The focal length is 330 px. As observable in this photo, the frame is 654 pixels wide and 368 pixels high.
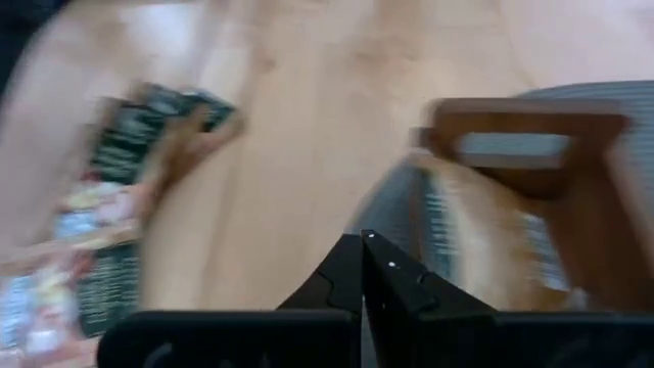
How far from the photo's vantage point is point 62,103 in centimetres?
25.3

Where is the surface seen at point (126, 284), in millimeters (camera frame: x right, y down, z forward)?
(-96, 47, 156)

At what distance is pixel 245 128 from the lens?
8.59 inches

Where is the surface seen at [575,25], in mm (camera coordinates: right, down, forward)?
(183, -120, 247)

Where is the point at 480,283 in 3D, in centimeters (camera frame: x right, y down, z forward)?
(6.0, 3.9, 13.3)

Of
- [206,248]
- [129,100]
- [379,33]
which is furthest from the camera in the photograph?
[379,33]

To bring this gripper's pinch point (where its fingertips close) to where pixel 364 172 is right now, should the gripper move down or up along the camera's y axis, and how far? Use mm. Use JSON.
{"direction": "up", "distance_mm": 26}

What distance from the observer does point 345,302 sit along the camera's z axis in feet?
0.202

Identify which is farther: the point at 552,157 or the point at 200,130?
the point at 200,130

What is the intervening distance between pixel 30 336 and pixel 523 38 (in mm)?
343

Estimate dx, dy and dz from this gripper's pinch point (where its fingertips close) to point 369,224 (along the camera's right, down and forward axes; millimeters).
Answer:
(9, 1, 59)

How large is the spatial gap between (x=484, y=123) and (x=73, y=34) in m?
0.376

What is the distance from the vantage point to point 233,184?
19.2cm

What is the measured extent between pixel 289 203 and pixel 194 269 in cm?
5.7

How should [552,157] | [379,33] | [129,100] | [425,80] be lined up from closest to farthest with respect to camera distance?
[552,157] < [129,100] < [425,80] < [379,33]

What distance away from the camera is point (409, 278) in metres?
0.072

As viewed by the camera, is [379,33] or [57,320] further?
[379,33]

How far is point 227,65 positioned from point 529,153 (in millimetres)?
218

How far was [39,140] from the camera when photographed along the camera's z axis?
0.759 ft

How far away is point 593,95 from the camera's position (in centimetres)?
20.1

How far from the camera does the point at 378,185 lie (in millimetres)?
182

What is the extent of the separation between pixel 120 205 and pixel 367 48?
0.198 metres

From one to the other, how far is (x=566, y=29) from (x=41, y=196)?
0.375 metres

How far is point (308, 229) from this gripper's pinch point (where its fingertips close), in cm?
6.6

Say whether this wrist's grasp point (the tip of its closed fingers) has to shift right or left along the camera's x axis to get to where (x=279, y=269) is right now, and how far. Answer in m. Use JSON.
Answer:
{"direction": "left", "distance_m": 0.035}

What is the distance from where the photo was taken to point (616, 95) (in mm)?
200
